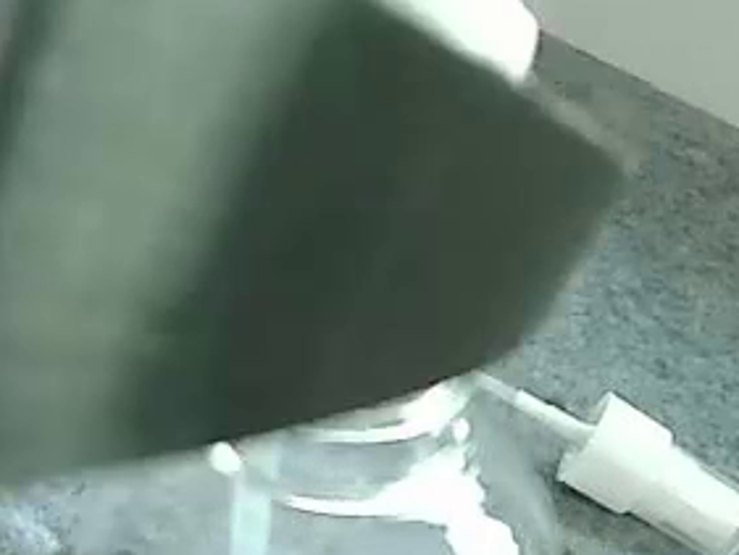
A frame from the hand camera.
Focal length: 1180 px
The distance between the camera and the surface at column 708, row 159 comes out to 417 millimeters.
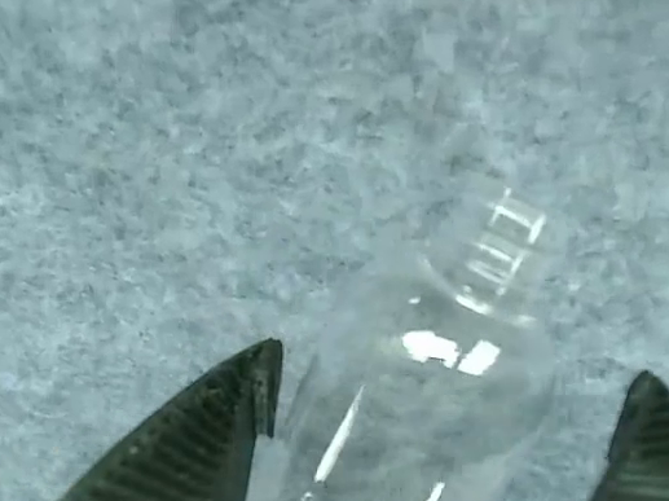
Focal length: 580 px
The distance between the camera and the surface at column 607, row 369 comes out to 122 millimeters.
